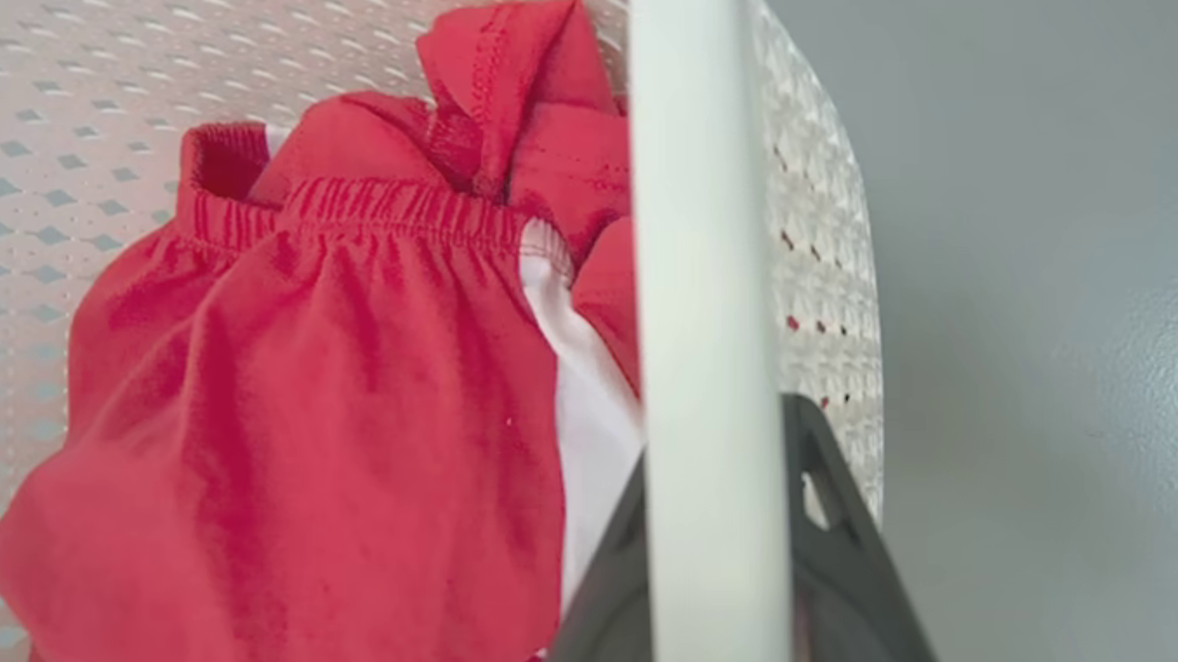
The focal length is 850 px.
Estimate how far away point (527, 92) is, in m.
0.19
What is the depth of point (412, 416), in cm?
17.4
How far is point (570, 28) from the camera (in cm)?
19.0
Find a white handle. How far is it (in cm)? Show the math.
Location: (694, 106)
Edge pixels: (648, 437), (781, 432)
Span in the image = sqrt((781 - 648)**2 + (437 - 432)**2) = 133 px
Real span ~ 1.1 cm
Depth = focal length * real span / span in the image = 850 * 1.1 / 133 = 7.0 cm
